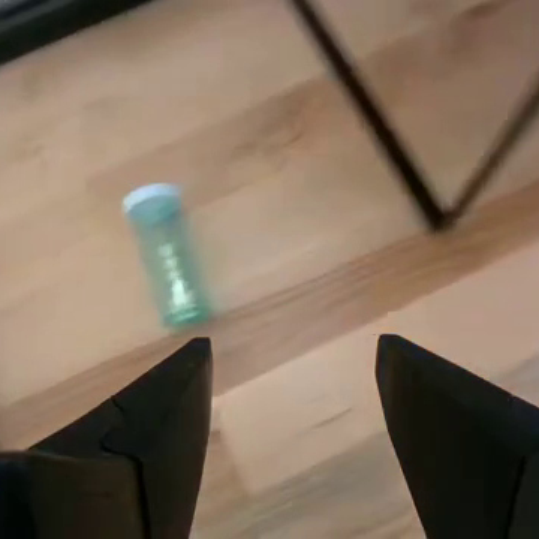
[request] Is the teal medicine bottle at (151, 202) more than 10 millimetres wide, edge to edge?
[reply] Yes.
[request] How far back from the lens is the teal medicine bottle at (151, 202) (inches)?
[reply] ~10 inches.
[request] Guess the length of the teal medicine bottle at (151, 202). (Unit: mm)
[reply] ~73 millimetres.
